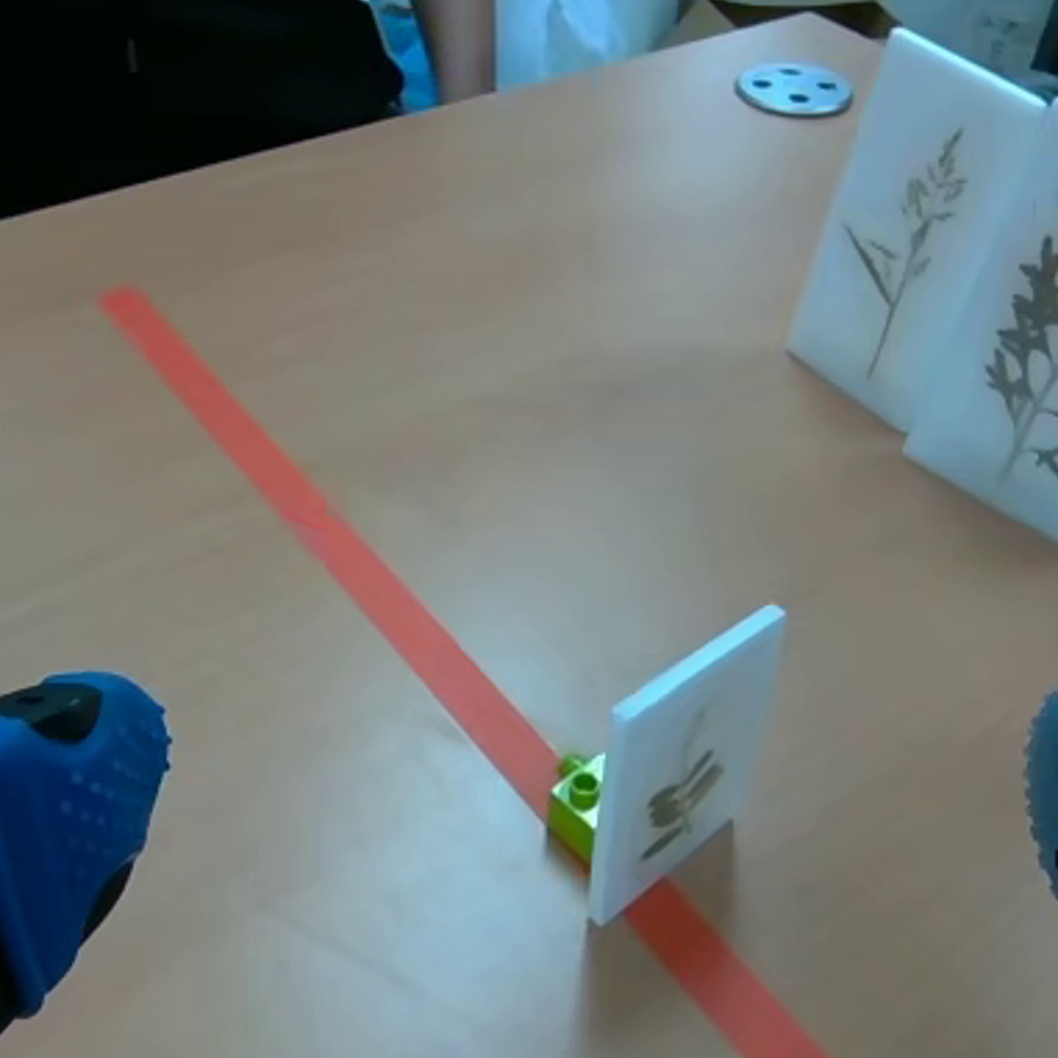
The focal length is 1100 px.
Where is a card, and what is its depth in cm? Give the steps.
Position in the image: (942, 143)
Endpoints: (855, 396), (971, 66)
Size in the image = sqrt((971 - 855)^2 + (396 - 66)^2) = 350 px
True size ≈ 13.9 cm
Depth = focal length * true size / size in the image = 1100 * 13.9 / 350 = 43.7 cm
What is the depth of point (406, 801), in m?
0.35
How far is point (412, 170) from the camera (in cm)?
61.2
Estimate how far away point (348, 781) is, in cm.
35.4
